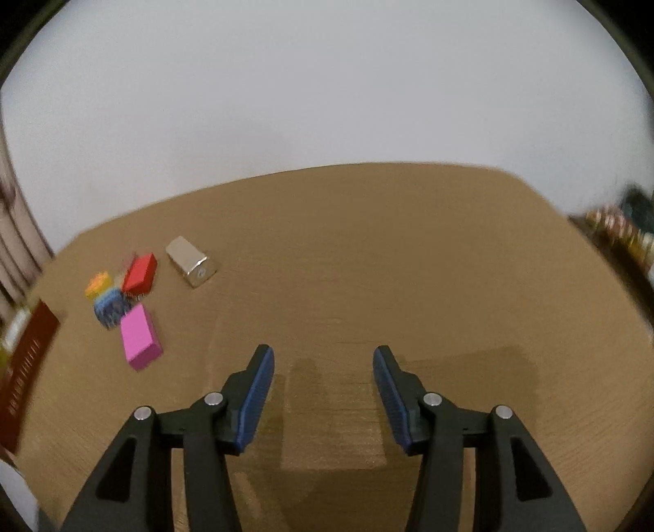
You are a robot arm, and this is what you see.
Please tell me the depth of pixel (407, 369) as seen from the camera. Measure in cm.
12.4 centimetres.
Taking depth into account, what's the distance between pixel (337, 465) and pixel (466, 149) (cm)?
48.4 centimetres.
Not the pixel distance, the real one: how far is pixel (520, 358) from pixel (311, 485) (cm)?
13.3 centimetres.
